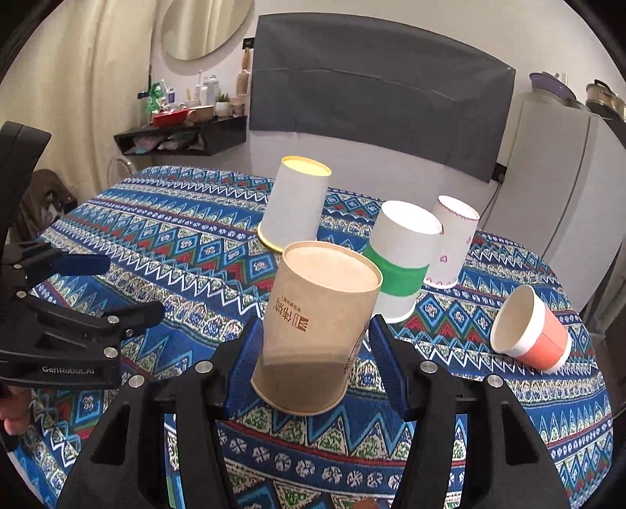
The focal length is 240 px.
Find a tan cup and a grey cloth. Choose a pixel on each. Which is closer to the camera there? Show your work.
Tan cup: pixel (324, 290), depth ~ 9.4 cm
Grey cloth: pixel (392, 85), depth ~ 74.3 cm
Depths: 9.4 < 74.3
Closer to the camera: tan cup
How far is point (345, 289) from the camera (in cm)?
10.2
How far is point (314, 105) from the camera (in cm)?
86.8
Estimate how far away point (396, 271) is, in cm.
18.1
